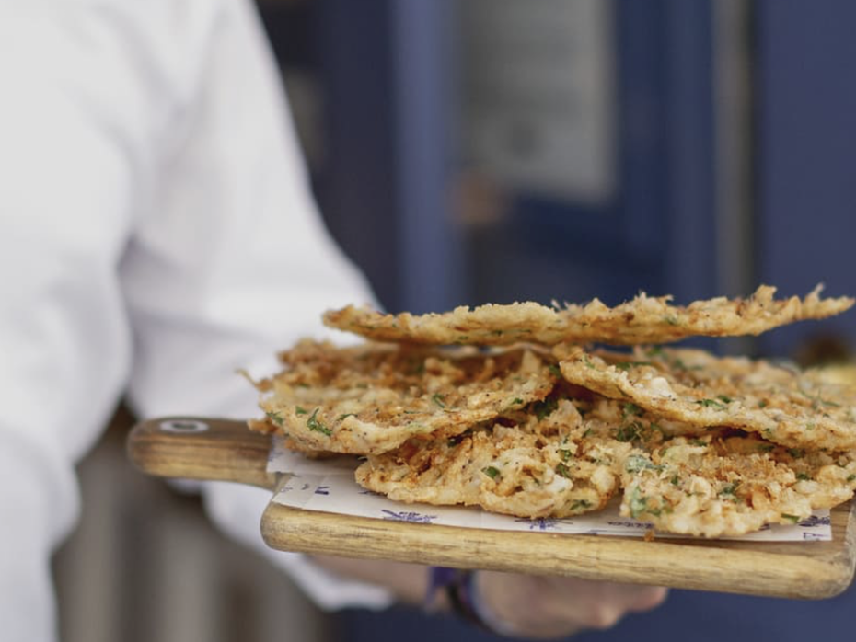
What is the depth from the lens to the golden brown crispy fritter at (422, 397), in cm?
85.2
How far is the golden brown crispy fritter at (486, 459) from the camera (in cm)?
78.4
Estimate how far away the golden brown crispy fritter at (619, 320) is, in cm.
78.8
